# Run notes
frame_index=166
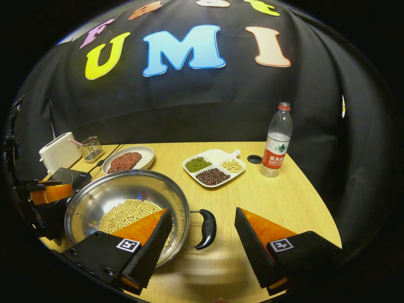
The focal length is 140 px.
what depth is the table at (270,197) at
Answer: It's 27.7 centimetres away.
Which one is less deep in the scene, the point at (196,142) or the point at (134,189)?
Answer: The point at (134,189) is closest.
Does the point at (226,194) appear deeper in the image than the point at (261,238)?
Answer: Yes
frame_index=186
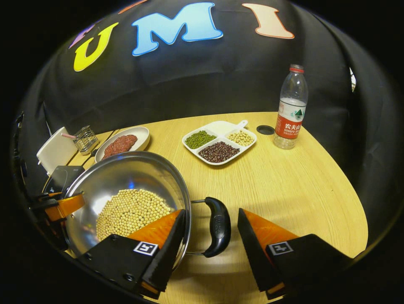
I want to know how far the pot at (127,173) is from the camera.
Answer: 24.3 centimetres or so.
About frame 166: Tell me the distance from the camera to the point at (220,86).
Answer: It's roughly 49.2 centimetres from the lens.
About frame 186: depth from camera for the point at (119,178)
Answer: I'd estimate 24.3 centimetres.
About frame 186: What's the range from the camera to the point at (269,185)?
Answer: 21.7 centimetres, roughly.
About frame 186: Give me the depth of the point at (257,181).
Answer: Its depth is about 23.0 centimetres.
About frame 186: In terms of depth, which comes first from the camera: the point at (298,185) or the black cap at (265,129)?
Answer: It looks like the point at (298,185) is nearer.
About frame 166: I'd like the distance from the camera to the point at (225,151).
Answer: Looks like 51.7 centimetres.
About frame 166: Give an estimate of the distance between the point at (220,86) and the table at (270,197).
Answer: Best guess: 48.5 centimetres.
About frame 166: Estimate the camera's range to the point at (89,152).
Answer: Depth: 46.2 centimetres.
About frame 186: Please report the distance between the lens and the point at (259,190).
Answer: The point at (259,190) sits about 21.4 centimetres away.
